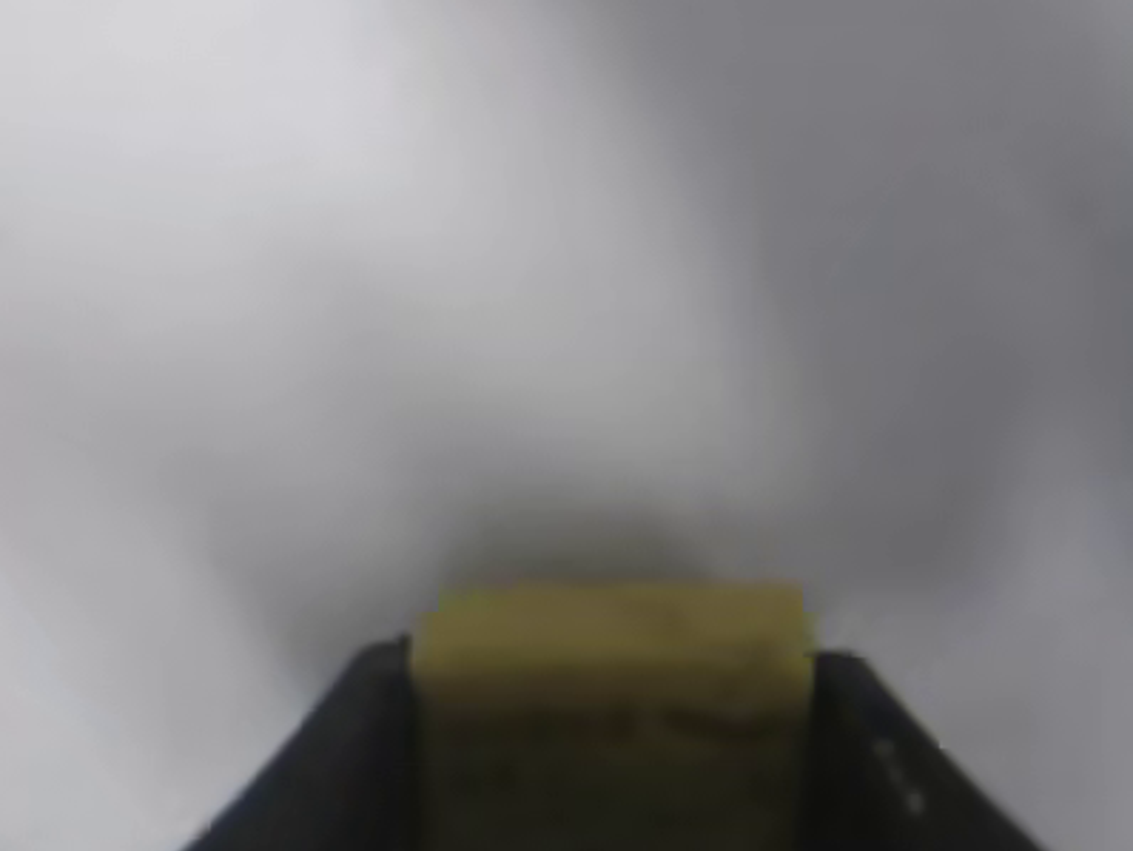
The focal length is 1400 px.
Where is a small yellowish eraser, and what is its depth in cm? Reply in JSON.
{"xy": [610, 744], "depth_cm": 10.7}
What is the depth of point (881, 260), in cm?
14.0
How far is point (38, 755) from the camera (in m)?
0.161
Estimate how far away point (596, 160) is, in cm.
13.7
